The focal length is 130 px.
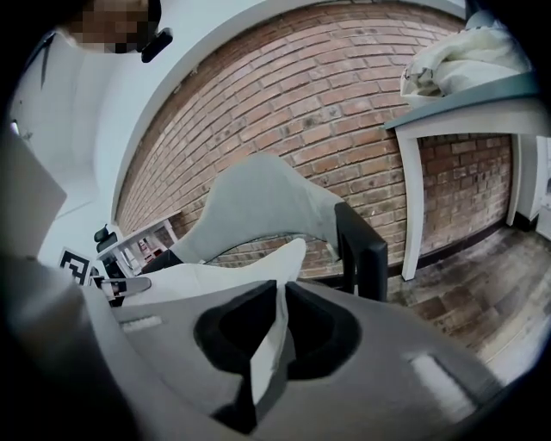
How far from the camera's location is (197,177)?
25.81 inches

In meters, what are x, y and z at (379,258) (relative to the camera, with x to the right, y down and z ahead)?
(0.083, 0.034, 0.088)

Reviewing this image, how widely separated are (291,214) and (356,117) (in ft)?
1.450

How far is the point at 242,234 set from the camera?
1.412ft

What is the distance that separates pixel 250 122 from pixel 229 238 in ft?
1.563

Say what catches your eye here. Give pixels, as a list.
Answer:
- cushion (274, 337)

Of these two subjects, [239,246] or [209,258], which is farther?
[239,246]

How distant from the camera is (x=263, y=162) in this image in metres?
0.354

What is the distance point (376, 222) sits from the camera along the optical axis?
1.606ft

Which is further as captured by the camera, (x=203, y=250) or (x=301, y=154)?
(x=301, y=154)

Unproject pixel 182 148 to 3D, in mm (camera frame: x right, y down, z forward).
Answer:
(-555, -403, 610)

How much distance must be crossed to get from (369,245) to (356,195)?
47.0 centimetres

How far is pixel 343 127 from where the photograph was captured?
0.393m

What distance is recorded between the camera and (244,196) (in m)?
0.395

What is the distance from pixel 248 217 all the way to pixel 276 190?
0.436ft

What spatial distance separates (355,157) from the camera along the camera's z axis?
0.422 metres

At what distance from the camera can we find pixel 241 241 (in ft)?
1.438

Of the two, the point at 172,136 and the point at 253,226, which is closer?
the point at 253,226
